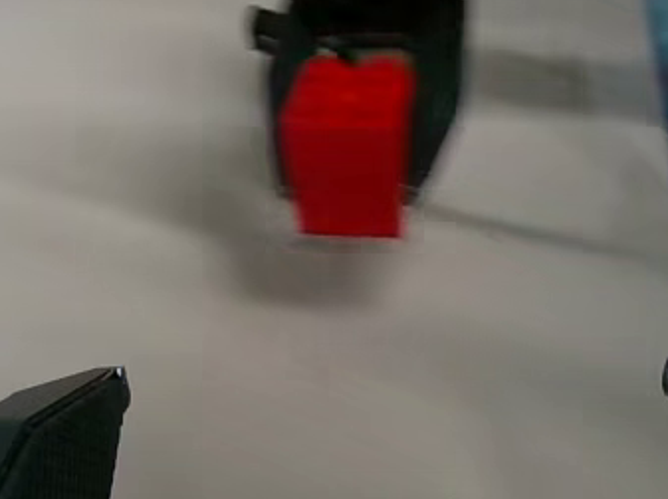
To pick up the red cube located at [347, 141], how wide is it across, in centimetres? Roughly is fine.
3 cm.
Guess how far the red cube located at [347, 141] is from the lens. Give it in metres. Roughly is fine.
0.19 m.
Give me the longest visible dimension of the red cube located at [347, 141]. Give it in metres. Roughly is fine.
0.05 m.
